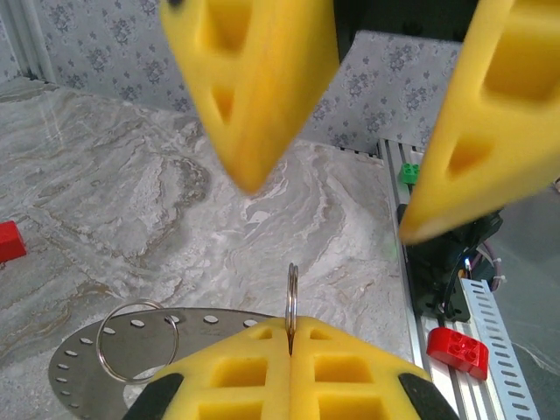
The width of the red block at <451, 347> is 3.8 centimeters.
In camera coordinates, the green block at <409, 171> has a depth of 61.0 centimeters.
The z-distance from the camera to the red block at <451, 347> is 36.9 centimeters.
